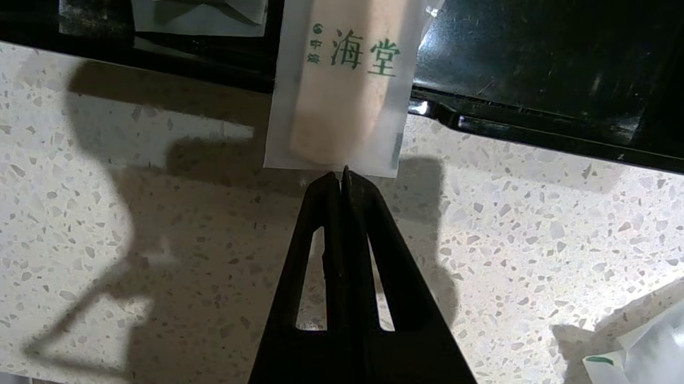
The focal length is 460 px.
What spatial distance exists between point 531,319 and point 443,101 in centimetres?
10.1

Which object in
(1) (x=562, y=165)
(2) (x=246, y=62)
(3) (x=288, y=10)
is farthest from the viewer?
(1) (x=562, y=165)

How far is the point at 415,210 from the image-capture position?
0.176 meters

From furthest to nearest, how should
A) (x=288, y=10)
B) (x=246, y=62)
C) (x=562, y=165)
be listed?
(x=562, y=165) > (x=246, y=62) > (x=288, y=10)

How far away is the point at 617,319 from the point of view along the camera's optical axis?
0.195m

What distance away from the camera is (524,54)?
6.18 inches

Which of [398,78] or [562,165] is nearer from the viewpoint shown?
[398,78]

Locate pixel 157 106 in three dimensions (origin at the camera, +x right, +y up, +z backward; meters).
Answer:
(-0.066, 0.030, -0.159)

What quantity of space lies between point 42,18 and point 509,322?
199mm

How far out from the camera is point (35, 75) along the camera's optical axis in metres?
0.153

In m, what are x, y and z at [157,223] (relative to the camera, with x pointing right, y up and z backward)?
(-0.071, -0.012, -0.171)

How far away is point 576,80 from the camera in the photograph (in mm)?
160

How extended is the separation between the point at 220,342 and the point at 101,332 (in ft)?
0.165

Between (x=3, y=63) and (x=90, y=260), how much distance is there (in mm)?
78

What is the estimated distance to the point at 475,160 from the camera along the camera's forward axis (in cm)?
17.3

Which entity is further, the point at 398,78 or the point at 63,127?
the point at 63,127

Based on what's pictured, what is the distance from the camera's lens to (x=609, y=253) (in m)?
0.187

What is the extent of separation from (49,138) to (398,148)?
0.126m

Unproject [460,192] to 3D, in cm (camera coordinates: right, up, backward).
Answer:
(4.4, 0.0, -17.6)

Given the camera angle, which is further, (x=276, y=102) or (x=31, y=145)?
(x=31, y=145)

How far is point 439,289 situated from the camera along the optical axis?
0.610 feet

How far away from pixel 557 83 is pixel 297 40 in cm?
9.3

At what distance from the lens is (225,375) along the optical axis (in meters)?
0.191
